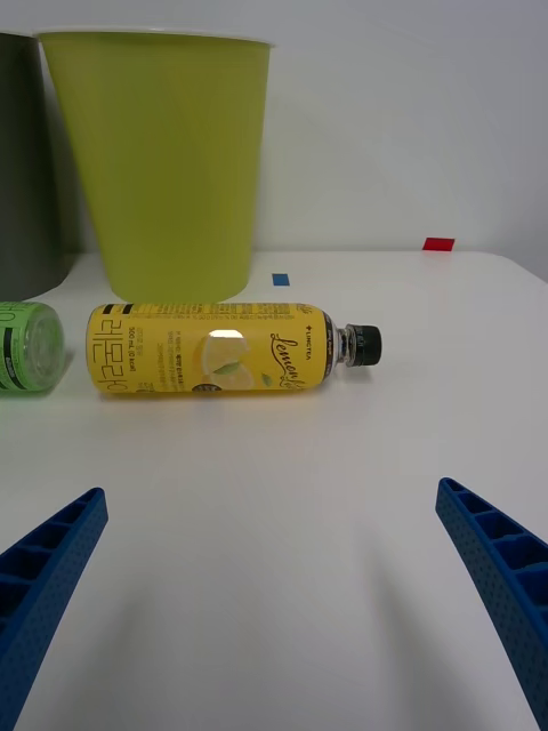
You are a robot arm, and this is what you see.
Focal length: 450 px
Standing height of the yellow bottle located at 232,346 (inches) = 2.5
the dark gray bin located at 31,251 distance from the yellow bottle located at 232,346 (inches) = 11.1
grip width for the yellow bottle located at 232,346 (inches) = 2.4
